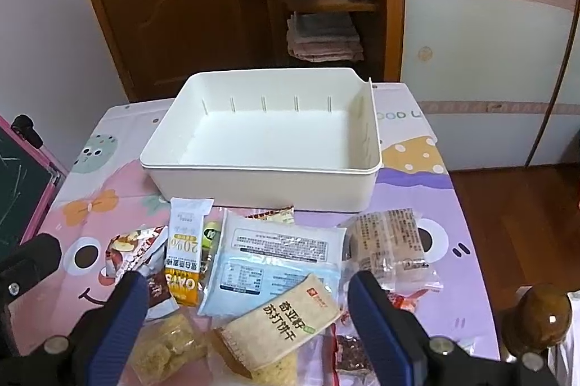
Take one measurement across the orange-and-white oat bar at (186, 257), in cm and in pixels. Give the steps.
True size ≈ 11.9 cm
Edge pixels: (183, 303), (192, 199)
Size in the image = √((192 - 183)² + (303 - 199)²) = 104 px
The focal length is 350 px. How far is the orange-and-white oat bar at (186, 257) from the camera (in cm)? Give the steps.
Depth = focal length · true size / size in the image = 350 · 11.9 / 104 = 40.0 cm
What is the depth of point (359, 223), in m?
0.381
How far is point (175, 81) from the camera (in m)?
1.791
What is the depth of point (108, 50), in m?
1.623
